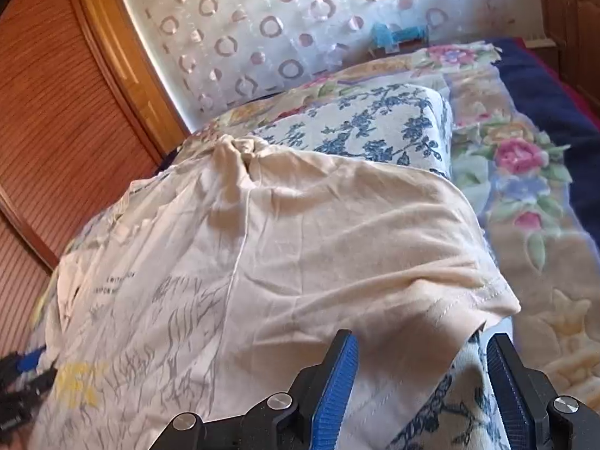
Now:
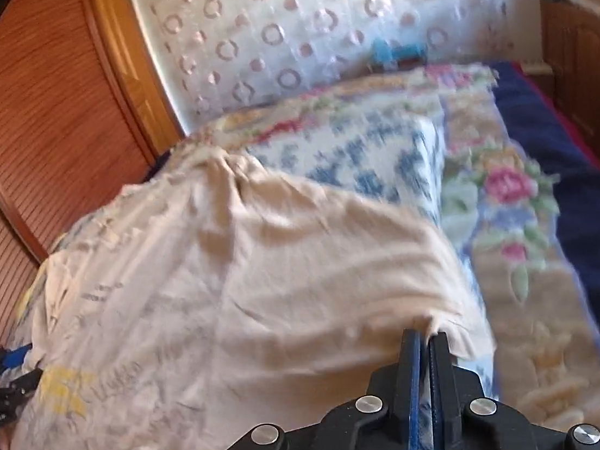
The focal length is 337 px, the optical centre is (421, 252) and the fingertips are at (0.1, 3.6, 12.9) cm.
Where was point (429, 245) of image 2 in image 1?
[443, 201]
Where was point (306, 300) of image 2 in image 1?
[319, 264]
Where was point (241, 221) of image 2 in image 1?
[251, 196]
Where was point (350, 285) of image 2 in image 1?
[364, 245]
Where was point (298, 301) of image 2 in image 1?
[311, 266]
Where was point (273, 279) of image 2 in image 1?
[285, 247]
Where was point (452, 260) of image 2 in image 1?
[469, 214]
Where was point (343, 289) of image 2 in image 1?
[356, 250]
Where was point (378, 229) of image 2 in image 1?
[390, 191]
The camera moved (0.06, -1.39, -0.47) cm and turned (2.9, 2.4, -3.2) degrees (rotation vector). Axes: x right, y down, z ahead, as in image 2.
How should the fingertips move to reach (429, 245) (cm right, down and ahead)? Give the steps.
In image 1: (443, 201)
Lens distortion: small
Corrected for the turn = (443, 201) rotated by (-2.9, -2.4, 3.2) degrees = (431, 219)
Parallax in y = 219 − 245 = -26 px
Pixels from centre = 219 − 252 = -33 px
Depth = (focal length × move down − pixels from centre × move ahead) / parallax = (337 × (-1.39) − (-33) × (-0.47)) / (-26) = (-468.43 − 15.51) / (-26) = -483.94 / (-26) = 18.6 cm
Right of the camera = (x − centre x) × depth / focal length = (429 − 421) × 18.6 / 337 = 0.4 cm
Down from the camera = (y − centre y) × depth / focal length = (245 − 252) × 18.6 / 337 = -0.4 cm
Offset = (right, down, depth) − fingertips = (0.4, -0.4, 18.6) − (0.1, 3.6, 12.9) = (0.3, -4.0, 5.7) cm
If I closed now, would that point be between the fingertips? no
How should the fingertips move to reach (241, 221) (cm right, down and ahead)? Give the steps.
In image 1: (251, 196)
Lens distortion: too large to triangulate
Estimated depth ≈ 20.6 cm
Right of the camera ≈ -12.3 cm
Down from the camera ≈ -2.1 cm
Offset = (right, down, depth) − fingertips = (-12.3, -2.1, 20.6) − (0.1, 3.6, 12.9) = (-12.4, -5.7, 7.7) cm
If I closed now, would that point be between the fingertips? no
